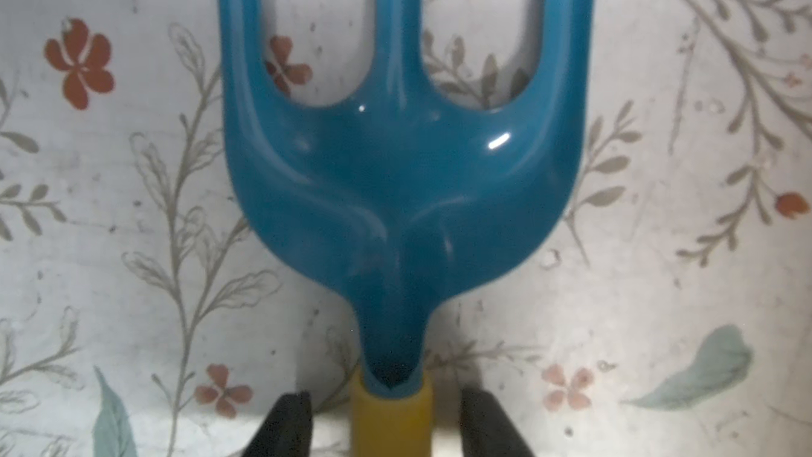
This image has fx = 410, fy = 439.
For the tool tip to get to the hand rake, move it 0 in right, 2 in up and 0 in forward.
